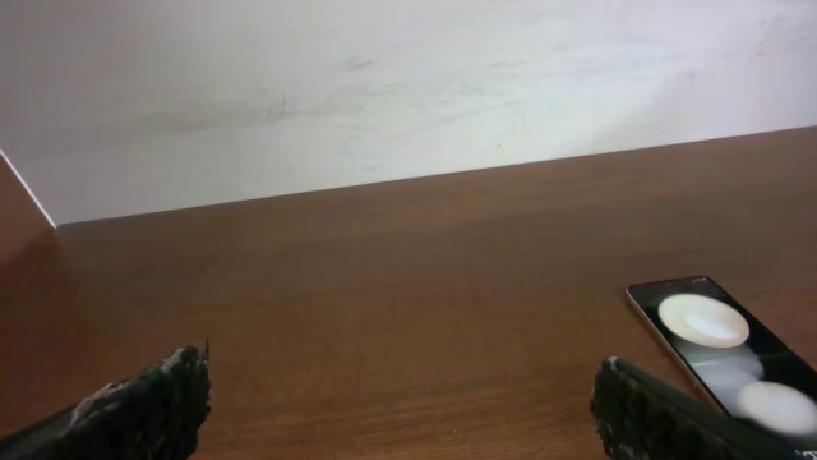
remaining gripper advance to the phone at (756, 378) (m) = 0.129
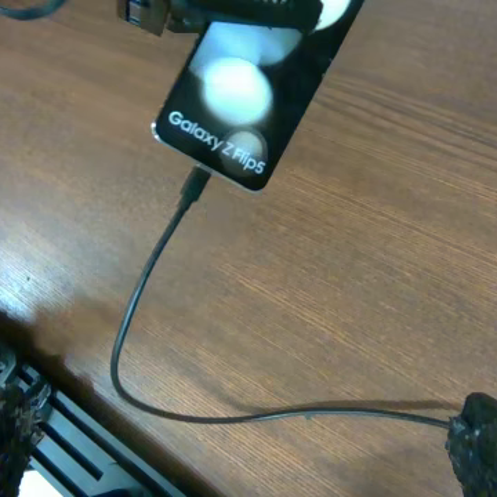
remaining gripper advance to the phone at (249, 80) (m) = 0.192
